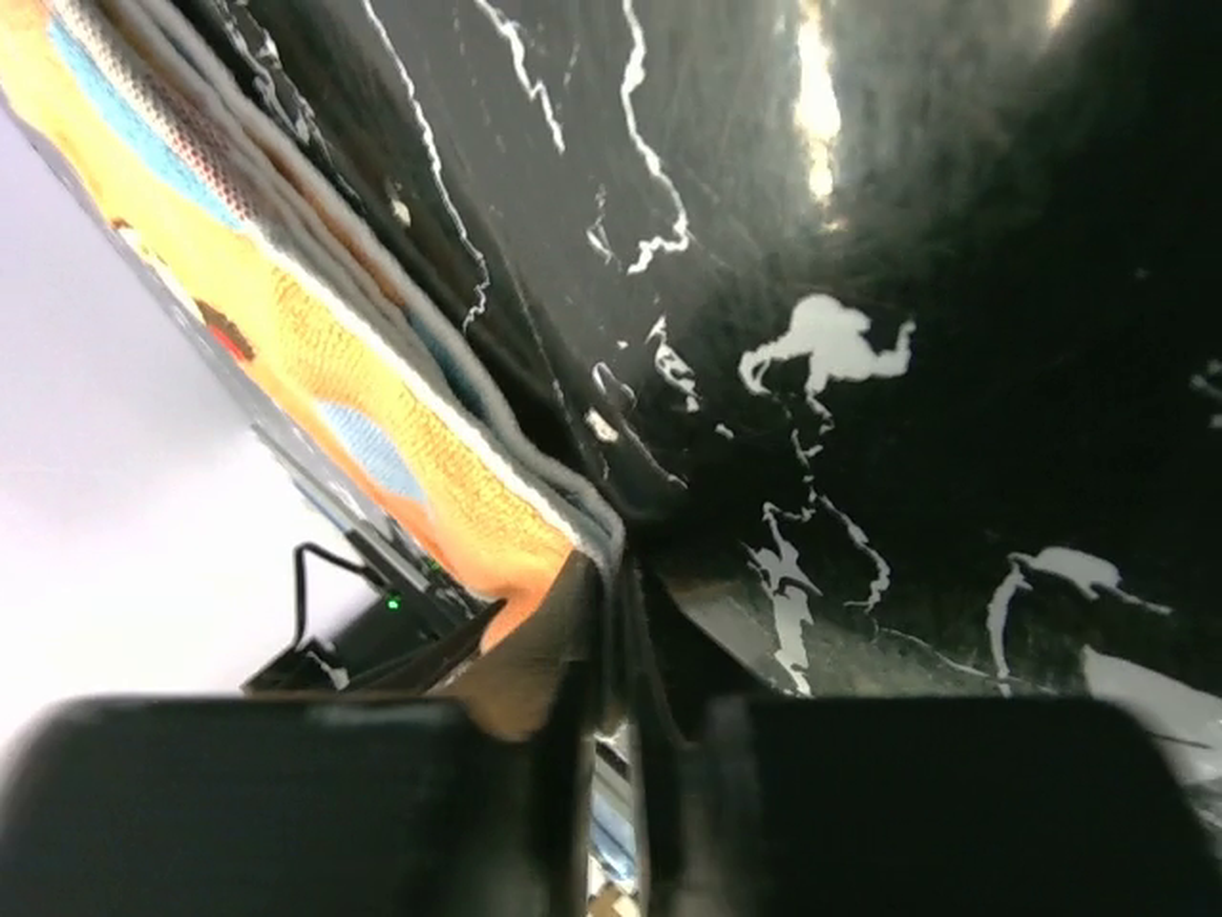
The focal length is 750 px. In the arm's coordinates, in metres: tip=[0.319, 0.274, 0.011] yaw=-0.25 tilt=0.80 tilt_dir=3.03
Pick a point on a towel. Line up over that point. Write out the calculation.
Towel: at (188, 170)
Spot straight below the gripper: (624, 550)
Gap right in the picture ≈ -0.088 m
Gap up in the picture ≈ 0.055 m
Picture right, in the arm's axes = (cos(yaw), sin(yaw)) = (cos(-0.25), sin(-0.25)) = (0.969, -0.247)
Picture up, in the arm's axes = (-sin(yaw), cos(yaw)) = (0.247, 0.969)
Move = gap right × picture right + gap up × picture up = -0.088 × (0.969, -0.247) + 0.055 × (0.247, 0.969) = (-0.072, 0.075) m
Target = tip + move = (0.319, 0.274) + (-0.072, 0.075) = (0.247, 0.349) m
Distance to move = √((-0.072)² + 0.075²) = 0.104 m
Lined up before the move (within 0.02 m)? 0.104 ≥ 0.02, so no
